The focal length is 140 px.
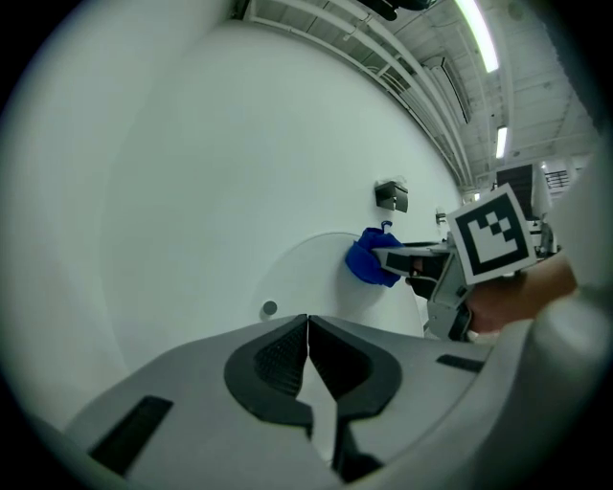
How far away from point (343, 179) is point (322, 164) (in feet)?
0.371

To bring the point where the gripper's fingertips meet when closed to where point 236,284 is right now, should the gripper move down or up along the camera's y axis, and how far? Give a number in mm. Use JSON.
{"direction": "down", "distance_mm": 59}

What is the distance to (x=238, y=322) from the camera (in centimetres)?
36.3

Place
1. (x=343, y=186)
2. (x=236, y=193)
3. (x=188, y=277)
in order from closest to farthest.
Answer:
(x=188, y=277), (x=236, y=193), (x=343, y=186)

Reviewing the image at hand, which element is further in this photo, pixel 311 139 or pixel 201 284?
pixel 311 139

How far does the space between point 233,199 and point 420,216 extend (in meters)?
1.244

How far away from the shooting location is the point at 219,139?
1.155ft

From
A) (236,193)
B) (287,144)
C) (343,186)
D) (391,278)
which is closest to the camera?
(391,278)

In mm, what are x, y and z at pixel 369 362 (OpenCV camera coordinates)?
(26, 48, 46)

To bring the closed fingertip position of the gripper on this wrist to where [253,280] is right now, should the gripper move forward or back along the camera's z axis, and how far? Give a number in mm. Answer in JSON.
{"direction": "forward", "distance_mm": 282}

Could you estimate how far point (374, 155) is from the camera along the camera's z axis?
2.328 ft

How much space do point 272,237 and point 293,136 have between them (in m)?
0.397

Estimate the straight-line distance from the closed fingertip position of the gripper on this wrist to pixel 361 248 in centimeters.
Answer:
13.4

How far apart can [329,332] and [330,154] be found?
2.128 ft

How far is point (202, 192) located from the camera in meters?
0.335

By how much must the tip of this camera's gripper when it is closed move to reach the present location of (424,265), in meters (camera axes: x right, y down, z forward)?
(0.116, -0.031, 0.016)

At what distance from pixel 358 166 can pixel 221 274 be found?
0.723 metres

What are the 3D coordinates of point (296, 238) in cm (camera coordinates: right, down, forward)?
(-3.1, -1.8, 46.1)

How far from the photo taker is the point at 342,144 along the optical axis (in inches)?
23.17

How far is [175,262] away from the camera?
11.72 inches

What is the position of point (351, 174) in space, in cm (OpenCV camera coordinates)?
(20.2, -31.5, 59.7)

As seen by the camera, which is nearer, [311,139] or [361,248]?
[361,248]

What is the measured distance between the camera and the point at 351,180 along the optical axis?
594 millimetres

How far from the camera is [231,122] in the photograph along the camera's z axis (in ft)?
1.198

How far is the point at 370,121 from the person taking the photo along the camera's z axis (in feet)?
2.432

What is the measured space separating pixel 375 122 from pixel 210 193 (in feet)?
3.717

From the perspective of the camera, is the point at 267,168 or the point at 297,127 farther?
the point at 297,127
